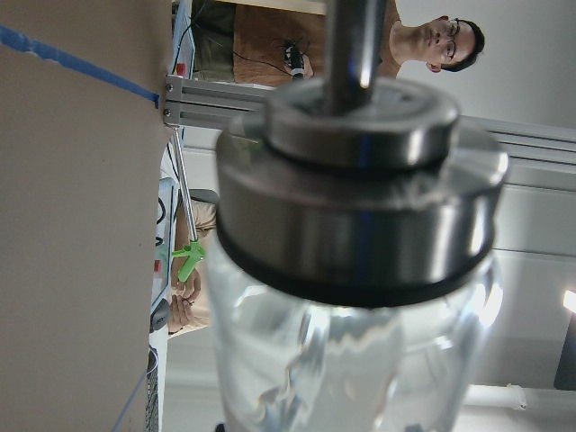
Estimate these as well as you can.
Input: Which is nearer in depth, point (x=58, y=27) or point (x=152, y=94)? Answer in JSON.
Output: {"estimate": "point (x=58, y=27)"}
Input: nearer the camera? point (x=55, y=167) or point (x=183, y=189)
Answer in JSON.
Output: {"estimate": "point (x=55, y=167)"}
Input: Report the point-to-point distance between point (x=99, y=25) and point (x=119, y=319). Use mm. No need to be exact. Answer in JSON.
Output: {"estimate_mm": 308}
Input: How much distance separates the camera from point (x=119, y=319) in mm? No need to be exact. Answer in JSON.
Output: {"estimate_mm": 473}
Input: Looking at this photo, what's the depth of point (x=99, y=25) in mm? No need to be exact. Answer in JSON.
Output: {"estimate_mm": 338}
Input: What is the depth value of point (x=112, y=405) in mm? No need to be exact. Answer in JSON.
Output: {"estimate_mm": 480}
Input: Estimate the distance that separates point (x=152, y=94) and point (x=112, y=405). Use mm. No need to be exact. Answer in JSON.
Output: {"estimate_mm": 371}
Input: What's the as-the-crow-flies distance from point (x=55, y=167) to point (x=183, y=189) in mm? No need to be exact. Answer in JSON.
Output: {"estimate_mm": 746}
